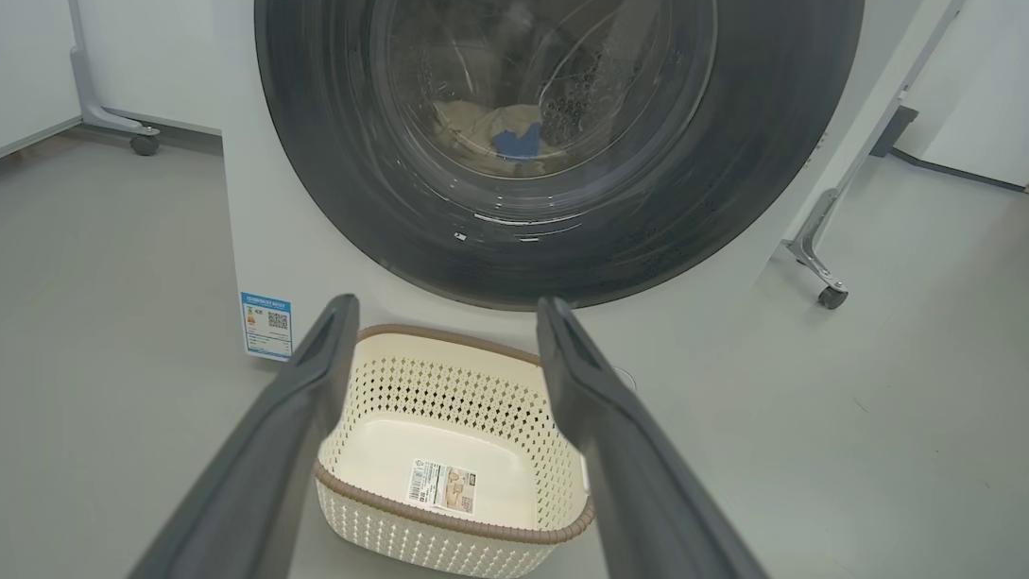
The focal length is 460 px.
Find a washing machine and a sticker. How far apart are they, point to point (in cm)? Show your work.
Washing machine: pixel (420, 28), depth ≈ 43.3 cm
Sticker: pixel (268, 312), depth ≈ 60.0 cm
Gap across the image ≈ 35.6 cm
Depth gap = 60.0 - 43.3 = 16.7 cm
Total distance = sqrt(gap across the image^2 + depth gap^2) = sqrt(35.6^2 + 16.7^2) = 39.3 cm
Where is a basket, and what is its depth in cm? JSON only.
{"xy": [453, 491], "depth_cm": 54.6}
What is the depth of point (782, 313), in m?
1.01
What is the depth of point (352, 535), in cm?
44.1
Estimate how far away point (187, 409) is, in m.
0.59
